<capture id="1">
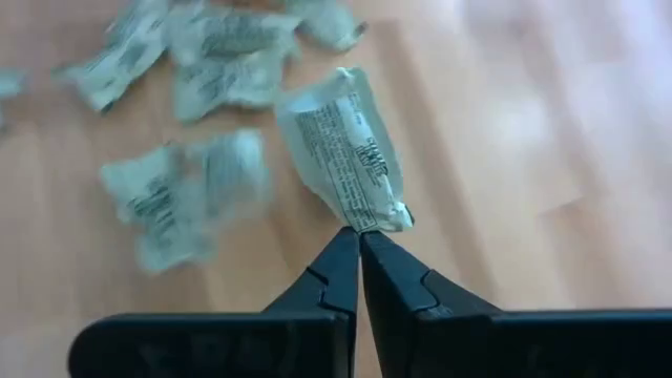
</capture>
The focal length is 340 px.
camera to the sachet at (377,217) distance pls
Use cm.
10.4 cm
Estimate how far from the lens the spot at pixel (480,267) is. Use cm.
17.3 cm
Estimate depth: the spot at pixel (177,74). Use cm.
14.5 cm
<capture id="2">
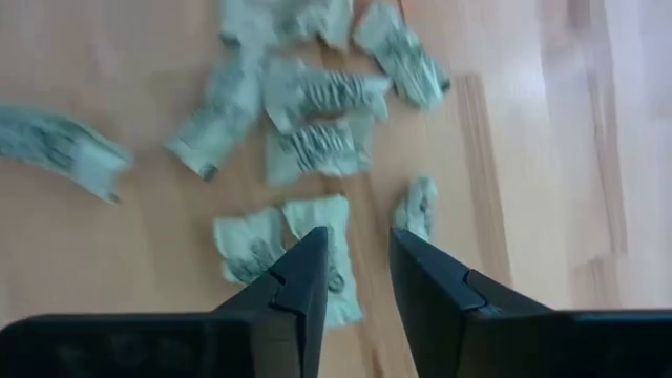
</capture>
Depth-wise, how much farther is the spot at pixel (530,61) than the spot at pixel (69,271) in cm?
6.4 cm
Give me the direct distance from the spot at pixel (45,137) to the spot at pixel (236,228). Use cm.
7.0 cm
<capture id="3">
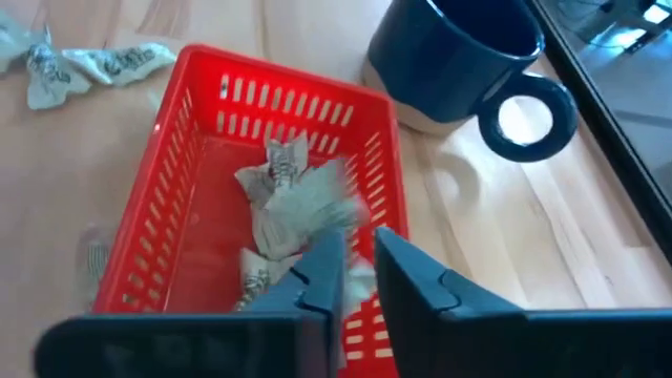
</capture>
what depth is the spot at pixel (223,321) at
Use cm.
3.5 cm
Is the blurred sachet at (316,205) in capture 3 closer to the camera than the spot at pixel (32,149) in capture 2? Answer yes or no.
no
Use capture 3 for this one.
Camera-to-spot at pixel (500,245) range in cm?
24.6 cm
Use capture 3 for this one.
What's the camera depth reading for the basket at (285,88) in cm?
18.4 cm
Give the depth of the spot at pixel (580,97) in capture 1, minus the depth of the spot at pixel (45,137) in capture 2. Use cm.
10.2 cm
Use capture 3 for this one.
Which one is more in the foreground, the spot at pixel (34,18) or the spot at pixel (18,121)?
the spot at pixel (18,121)
